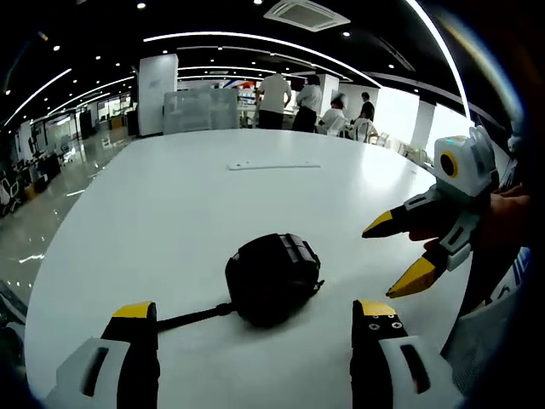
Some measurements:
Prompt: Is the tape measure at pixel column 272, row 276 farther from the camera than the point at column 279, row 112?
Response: No.

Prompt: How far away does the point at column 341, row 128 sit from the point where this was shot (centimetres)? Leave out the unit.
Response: 281.1

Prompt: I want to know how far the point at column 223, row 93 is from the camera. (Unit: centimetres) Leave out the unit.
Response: 89.8

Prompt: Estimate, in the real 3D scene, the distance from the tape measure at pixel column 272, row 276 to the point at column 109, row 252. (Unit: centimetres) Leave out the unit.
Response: 24.8

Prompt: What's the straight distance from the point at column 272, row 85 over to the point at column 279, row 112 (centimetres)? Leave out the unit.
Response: 45.8

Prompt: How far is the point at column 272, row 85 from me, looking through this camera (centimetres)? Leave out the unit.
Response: 217.8

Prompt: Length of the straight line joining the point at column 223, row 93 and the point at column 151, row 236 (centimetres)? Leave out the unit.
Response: 101.9

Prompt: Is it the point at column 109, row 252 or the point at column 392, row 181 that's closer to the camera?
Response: point at column 109, row 252

